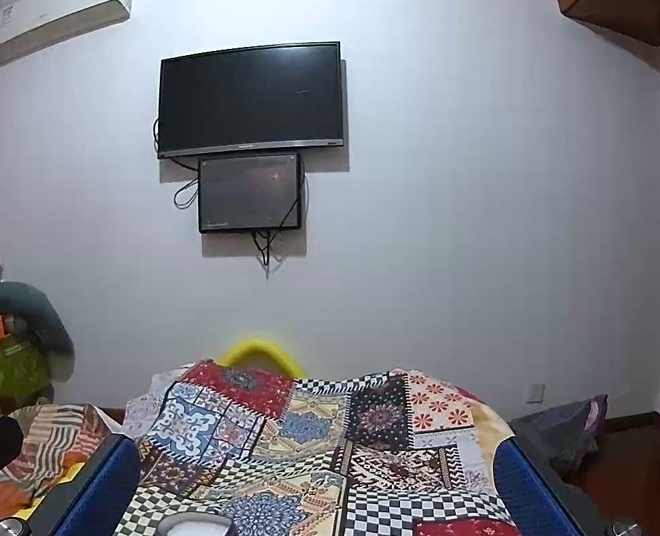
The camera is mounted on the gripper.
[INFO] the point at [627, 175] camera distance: 1.59 meters.
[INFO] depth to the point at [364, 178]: 1.61 meters.
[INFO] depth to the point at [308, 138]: 1.53 meters.
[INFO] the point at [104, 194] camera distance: 1.62 meters.
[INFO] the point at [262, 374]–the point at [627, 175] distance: 1.82 meters.
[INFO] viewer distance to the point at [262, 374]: 1.05 meters.
